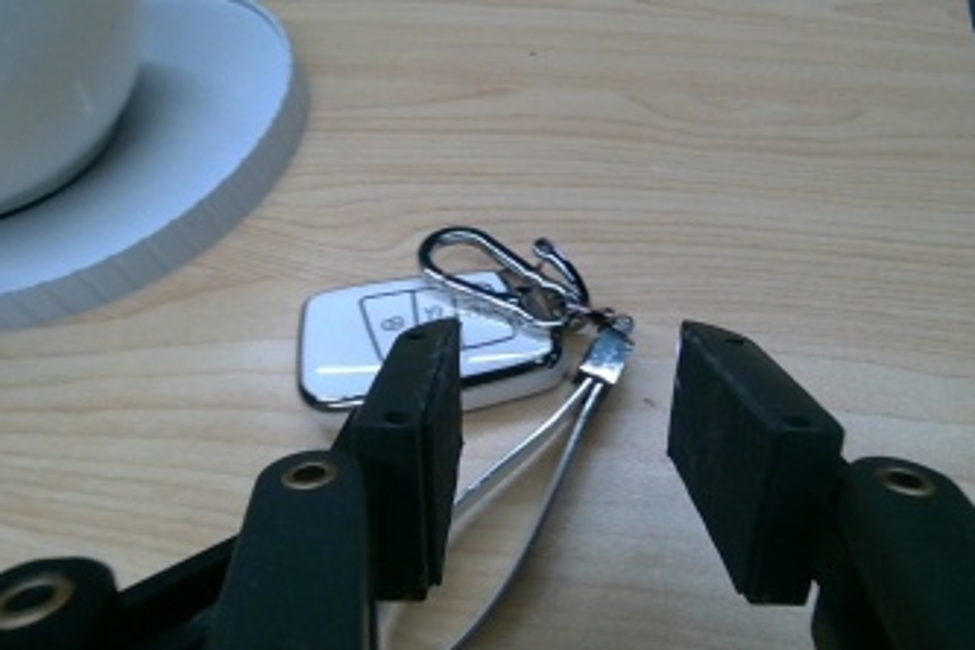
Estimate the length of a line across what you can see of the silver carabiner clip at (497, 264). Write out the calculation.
Actual size: about 4.6 cm
Endpoints: (432, 234), (586, 306)
Size in pixels = sqrt((586 - 432)^2 + (306 - 234)^2) = 170 px
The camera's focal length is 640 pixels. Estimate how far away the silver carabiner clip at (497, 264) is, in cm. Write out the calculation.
Distance = focal length * actual size / size in pixels = 640 * 4.6 / 170 = 17.3 cm
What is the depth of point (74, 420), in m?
0.174
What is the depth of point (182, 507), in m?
0.158
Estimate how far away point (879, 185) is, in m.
0.193
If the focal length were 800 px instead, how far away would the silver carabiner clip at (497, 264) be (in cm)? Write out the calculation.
Distance = focal length * actual size / size in pixels = 800 * 4.6 / 170 = 21.6 cm
